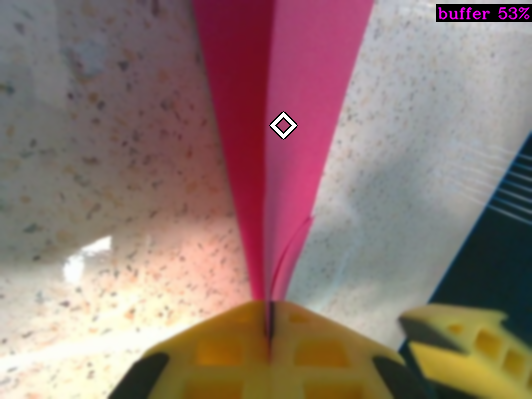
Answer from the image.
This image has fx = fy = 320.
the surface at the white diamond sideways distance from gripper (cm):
0.4 to the right
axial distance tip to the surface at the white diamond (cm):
4.0
